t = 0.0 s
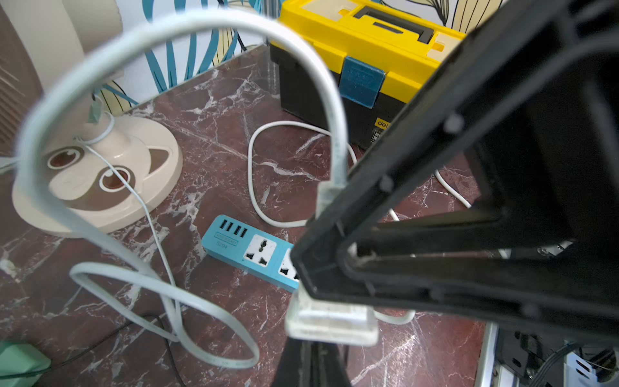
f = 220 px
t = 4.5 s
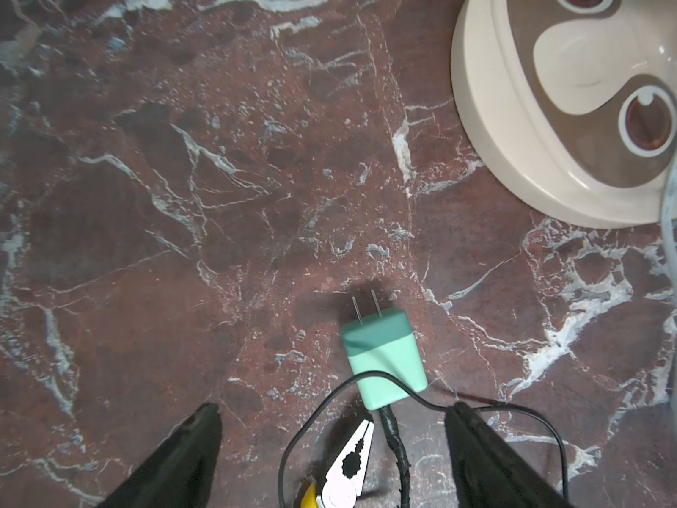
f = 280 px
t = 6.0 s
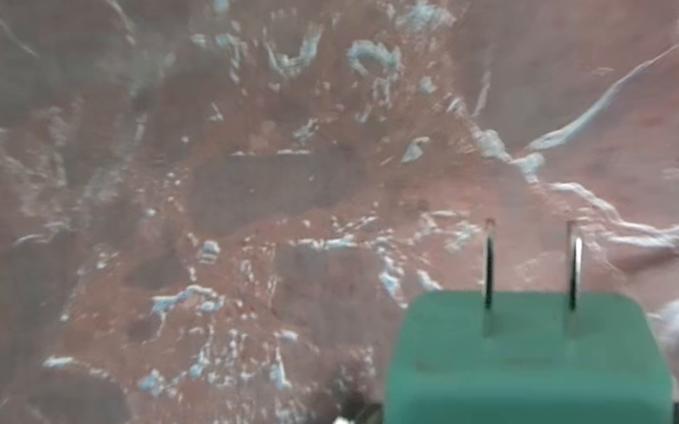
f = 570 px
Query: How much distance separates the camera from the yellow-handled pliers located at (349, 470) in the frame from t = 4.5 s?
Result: The yellow-handled pliers located at (349, 470) in the frame from t = 4.5 s sits about 17.2 cm away.
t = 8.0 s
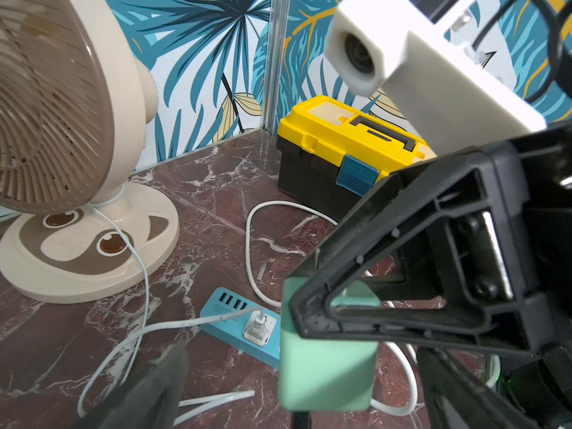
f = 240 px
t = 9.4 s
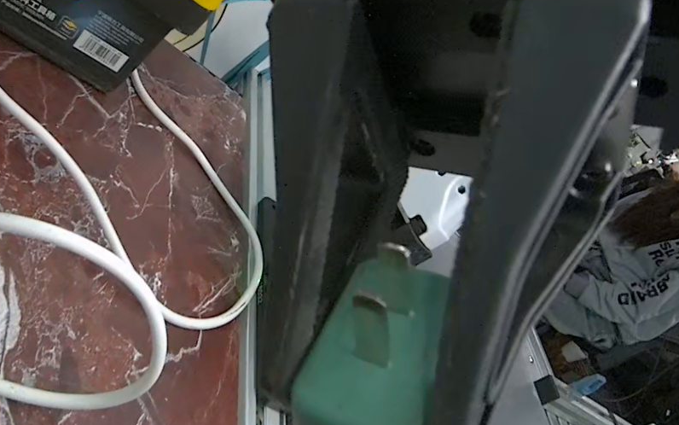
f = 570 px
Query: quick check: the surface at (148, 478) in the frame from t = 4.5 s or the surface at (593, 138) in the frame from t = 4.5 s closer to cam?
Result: I'd say the surface at (148, 478) in the frame from t = 4.5 s.
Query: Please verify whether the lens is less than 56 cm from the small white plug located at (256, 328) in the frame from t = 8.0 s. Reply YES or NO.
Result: YES
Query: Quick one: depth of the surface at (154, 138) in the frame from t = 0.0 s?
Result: I'd estimate 38.2 cm.
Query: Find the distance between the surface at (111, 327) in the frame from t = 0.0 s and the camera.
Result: I'd say 25.7 cm.
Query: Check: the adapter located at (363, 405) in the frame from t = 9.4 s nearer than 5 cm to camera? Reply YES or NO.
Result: NO
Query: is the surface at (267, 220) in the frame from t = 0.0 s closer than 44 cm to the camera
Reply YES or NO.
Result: YES
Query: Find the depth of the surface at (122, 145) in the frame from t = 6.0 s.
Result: The depth is 20.2 cm.
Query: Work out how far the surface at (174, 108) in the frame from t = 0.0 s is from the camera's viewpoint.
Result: Roughly 46.0 cm from the viewpoint.
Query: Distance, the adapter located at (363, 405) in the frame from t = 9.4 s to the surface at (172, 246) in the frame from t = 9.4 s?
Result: Best guess: 38.0 cm.
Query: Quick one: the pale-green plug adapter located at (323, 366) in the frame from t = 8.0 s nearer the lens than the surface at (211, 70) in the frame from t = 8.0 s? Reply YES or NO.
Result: YES
